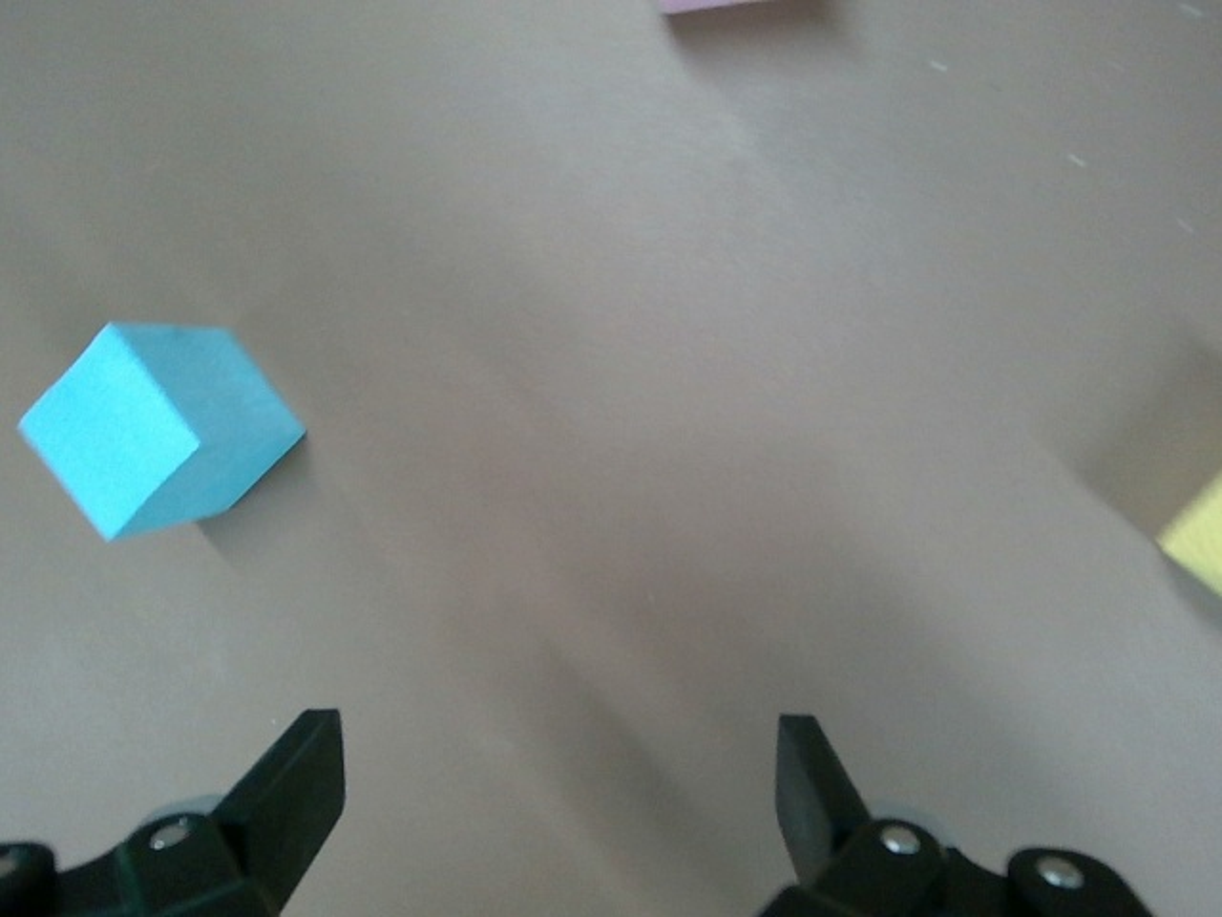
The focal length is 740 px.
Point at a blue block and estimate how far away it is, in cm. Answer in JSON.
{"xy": [163, 425], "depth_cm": 27.0}
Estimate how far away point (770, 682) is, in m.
0.30
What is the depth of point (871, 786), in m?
0.29
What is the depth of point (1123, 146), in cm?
24.8
